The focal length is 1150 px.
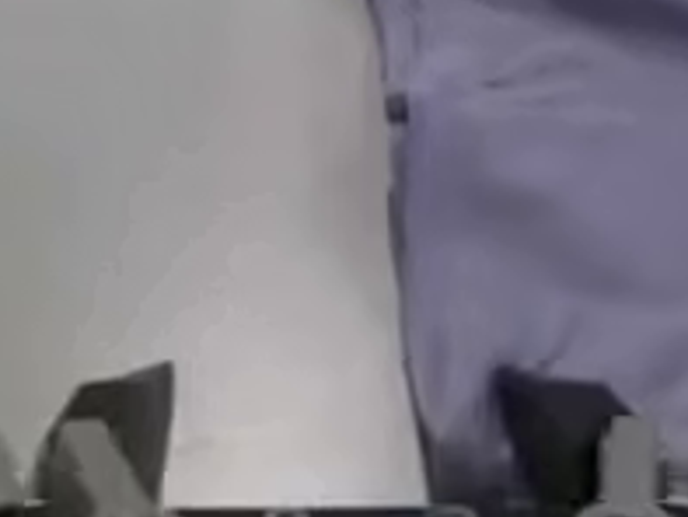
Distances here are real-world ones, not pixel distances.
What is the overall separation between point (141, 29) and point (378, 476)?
16.1 cm

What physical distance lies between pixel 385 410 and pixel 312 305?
29mm

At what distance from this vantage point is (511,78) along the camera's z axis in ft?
1.04

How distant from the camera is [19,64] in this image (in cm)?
32.9

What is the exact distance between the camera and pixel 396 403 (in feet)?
0.88

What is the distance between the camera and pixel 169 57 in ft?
1.09

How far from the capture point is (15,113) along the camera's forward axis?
1.019 feet

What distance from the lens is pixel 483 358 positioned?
269mm

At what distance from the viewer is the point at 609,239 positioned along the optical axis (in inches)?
11.29

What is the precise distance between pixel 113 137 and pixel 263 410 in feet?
0.33

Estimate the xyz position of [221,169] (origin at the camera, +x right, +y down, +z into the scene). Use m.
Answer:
(-0.032, -0.024, 0.299)

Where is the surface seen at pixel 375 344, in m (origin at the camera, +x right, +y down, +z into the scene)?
(0.007, 0.018, 0.260)

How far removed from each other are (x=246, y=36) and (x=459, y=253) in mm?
107

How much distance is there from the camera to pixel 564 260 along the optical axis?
0.28m

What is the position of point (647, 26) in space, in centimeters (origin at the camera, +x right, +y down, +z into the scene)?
(8.9, -6.9, 33.7)

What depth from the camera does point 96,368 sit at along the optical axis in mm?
248
